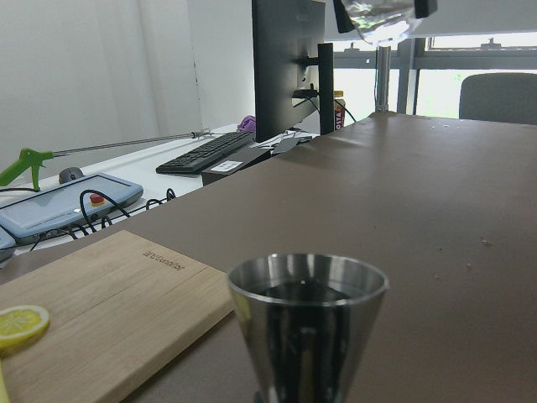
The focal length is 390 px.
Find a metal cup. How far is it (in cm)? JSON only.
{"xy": [306, 308], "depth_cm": 9.3}
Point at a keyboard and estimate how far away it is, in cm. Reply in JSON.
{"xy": [196, 159], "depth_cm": 118.0}
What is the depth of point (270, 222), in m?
0.597
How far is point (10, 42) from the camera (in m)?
2.100
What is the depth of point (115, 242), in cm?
52.6
